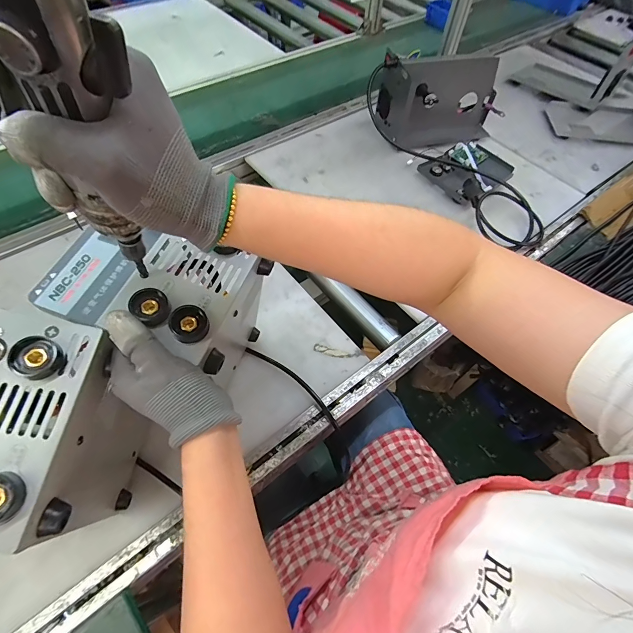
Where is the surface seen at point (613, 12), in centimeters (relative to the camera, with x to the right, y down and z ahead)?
(117.3, -120.1, 139.5)

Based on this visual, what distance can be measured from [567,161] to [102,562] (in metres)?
1.273

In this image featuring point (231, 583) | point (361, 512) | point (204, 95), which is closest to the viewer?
point (231, 583)

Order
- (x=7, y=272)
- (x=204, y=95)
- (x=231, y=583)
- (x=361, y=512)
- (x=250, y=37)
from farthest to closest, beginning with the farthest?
1. (x=250, y=37)
2. (x=204, y=95)
3. (x=7, y=272)
4. (x=361, y=512)
5. (x=231, y=583)

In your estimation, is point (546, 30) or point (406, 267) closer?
point (406, 267)

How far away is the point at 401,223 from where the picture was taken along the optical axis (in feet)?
0.870

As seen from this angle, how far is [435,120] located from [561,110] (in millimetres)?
411

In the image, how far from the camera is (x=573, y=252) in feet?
2.462

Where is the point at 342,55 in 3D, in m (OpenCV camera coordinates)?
(0.091, -0.902, 1.222)

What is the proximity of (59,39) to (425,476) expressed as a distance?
655 mm

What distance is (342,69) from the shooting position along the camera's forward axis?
122.7 cm

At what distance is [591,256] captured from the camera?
74.6cm

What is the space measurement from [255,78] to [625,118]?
3.537ft

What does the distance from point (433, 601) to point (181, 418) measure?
0.694 feet

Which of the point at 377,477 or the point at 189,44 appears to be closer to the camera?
the point at 377,477

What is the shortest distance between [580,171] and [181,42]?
4.282ft

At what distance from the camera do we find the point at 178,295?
313 millimetres

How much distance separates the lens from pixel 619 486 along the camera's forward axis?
19.4 cm

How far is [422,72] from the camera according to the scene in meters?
0.806

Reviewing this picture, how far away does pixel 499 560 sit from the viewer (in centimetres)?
20.8

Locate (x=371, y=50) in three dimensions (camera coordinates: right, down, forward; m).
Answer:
(0.198, -0.955, 1.271)

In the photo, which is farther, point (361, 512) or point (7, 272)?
point (7, 272)

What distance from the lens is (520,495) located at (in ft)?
0.742
